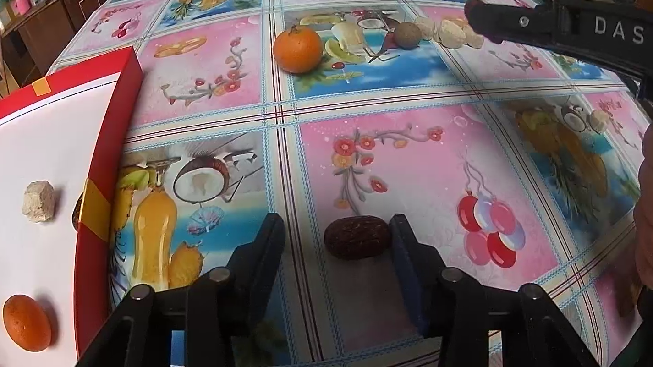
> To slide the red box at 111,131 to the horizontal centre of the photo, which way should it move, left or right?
right
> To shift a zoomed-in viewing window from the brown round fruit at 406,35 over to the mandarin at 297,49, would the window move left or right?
left
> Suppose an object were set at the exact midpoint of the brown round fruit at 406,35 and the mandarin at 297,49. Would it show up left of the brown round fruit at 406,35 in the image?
yes
